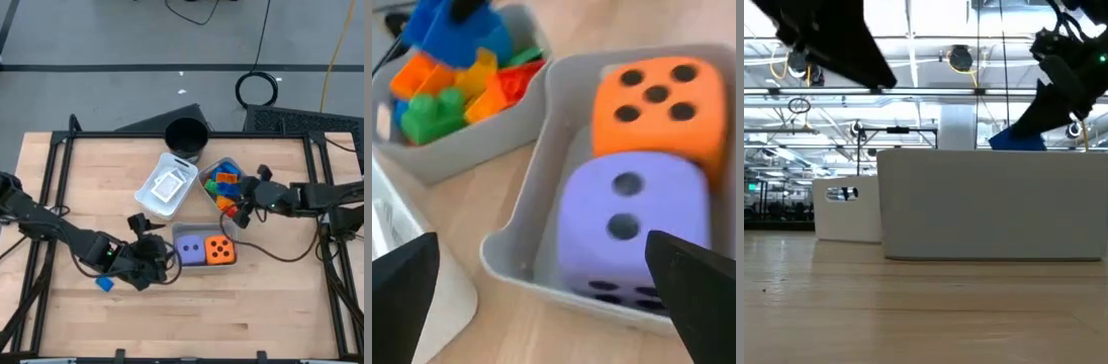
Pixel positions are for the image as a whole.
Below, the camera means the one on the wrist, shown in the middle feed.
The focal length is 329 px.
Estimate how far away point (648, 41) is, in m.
0.37
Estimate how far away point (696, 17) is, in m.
0.36
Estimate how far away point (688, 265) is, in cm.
8.4
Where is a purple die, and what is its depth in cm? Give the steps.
Location: (635, 227)
Endpoints: (558, 219), (709, 238)
Apparent span = sqrt((709 - 558)^2 + (238 - 219)^2) = 152 px
True span ≈ 7.9 cm
Distance = focal length * true span / apparent span = 329 * 7.9 / 152 = 17.1 cm
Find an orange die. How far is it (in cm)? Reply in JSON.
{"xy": [657, 101], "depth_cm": 21.4}
